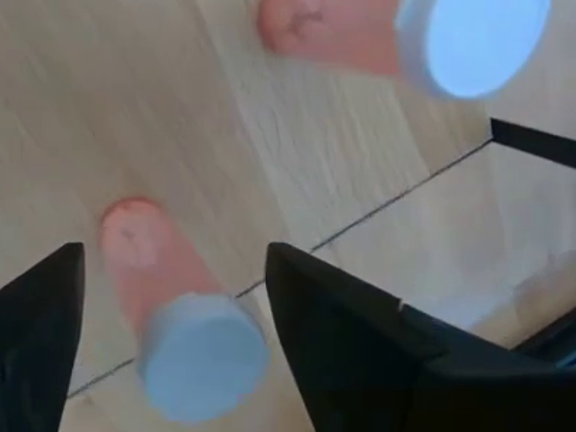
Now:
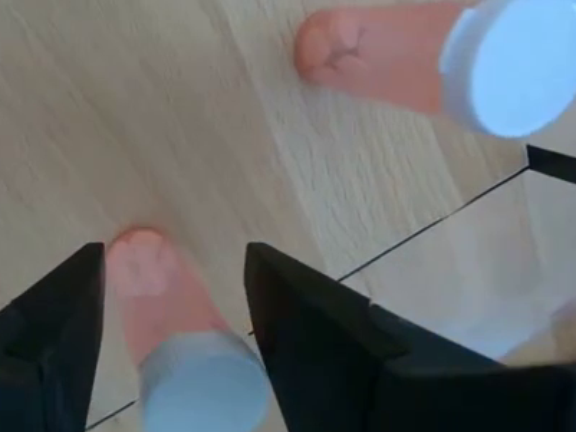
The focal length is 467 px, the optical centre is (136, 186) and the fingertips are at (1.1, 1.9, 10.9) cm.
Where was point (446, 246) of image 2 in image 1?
[413, 219]
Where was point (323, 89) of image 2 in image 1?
[289, 59]
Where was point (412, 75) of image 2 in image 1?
[371, 35]
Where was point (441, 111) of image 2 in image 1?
[398, 71]
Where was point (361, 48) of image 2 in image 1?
[323, 11]
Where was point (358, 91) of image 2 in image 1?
[321, 56]
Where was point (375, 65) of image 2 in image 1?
[336, 28]
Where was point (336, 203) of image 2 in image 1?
[303, 175]
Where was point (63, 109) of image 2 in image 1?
[21, 76]
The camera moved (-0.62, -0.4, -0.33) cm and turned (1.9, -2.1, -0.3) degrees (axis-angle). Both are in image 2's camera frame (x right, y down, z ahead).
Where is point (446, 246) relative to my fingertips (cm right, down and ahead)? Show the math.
Match in image 1: (413, 219)
Lens distortion: small
Corrected for the turn = (413, 219) rotated by (-1.9, 2.1, 0.3) degrees = (437, 237)
Parallax in x = 437 - 446 = -9 px, too small to triangulate
Depth by eye: about 23.5 cm
Right of the camera: about 15.8 cm
Down from the camera: about 3.1 cm
From the fingertips = (right, down, depth) - fingertips = (15.8, 3.1, 23.5) - (1.1, 1.9, 10.9) = (14.7, 1.2, 12.6) cm
Between the fingers? no
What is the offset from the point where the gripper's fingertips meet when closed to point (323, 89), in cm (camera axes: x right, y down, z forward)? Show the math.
Match in image 1: (289, 59)
Lens distortion: small
Corrected for the turn = (289, 59) rotated by (-1.9, 2.1, 0.3) degrees = (307, 75)
Parallax in x = 307 - 323 = -16 px
Pixels from centre = 307 - 136 = 171 px
Depth = (focal length * move right - pixels from centre * move ahead) / parallax = (467 * (-0.62) - 171 * (-0.33)) / (-16) = (-289.54 - (-56.43)) / (-16) = -233.11 / (-16) = 14.6 cm
Right of the camera = (x - centre x) * depth / focal length = (323 - 136) * 14.6 / 467 = 5.8 cm
Down from the camera = (y - centre y) * depth / focal length = (89 - 186) * 14.6 / 467 = -3.0 cm
From the fingertips = (right, down, depth) - fingertips = (5.8, -3.0, 14.6) - (1.1, 1.9, 10.9) = (4.7, -4.9, 3.7) cm
Between the fingers? no
